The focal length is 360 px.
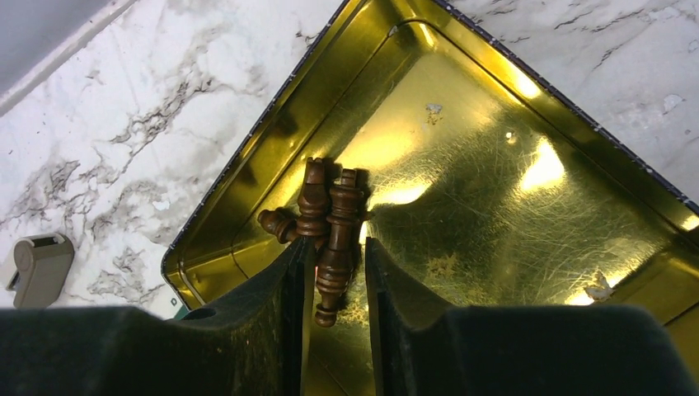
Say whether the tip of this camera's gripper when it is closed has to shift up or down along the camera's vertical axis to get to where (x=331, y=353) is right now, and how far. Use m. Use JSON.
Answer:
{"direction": "down", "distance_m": 0.067}

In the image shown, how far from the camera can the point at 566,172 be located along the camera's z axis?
0.488 ft

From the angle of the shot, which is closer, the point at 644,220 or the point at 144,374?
the point at 144,374

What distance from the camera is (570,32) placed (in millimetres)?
147

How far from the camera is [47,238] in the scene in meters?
0.275

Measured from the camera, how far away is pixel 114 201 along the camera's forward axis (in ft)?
0.853

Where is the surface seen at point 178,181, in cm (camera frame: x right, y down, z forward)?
(-11.4, -1.2, 23.5)

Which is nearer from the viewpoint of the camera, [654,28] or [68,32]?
[654,28]

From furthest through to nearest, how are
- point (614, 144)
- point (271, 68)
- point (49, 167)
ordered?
point (49, 167) → point (271, 68) → point (614, 144)

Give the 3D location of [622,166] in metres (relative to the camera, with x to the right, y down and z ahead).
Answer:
(0.090, -0.011, 0.117)

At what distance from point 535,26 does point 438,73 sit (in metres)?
0.043

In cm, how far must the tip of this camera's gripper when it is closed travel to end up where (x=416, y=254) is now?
4.7

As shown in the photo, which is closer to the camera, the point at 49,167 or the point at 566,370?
the point at 566,370

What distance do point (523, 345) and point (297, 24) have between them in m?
0.198

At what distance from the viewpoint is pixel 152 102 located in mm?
237

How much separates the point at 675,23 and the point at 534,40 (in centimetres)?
4.8

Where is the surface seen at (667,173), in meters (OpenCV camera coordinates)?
(0.126, -0.011, 0.141)

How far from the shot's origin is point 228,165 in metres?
0.149

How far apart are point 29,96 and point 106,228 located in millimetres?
132

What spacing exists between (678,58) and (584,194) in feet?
0.196

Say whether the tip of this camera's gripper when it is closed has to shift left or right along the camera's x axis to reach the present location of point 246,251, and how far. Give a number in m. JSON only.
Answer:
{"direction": "left", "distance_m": 0.057}

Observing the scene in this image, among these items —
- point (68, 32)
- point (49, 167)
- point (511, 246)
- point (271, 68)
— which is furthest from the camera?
point (49, 167)

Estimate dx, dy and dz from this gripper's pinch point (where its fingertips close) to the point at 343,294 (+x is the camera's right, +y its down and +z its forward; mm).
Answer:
(1, 32, 44)

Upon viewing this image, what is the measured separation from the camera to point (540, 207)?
0.154 m

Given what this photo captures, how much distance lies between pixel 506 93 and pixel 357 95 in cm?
6.8

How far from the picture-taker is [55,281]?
11.21 inches

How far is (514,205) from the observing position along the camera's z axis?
0.518ft
